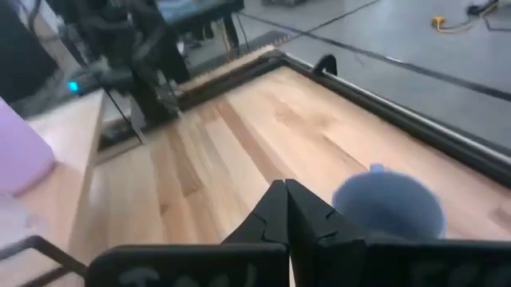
To point right at the cup at (x=382, y=199), I need to shift 117 mm right and 88 mm down.
To be level with the cup at (x=382, y=199), the gripper must still advance 128 mm.
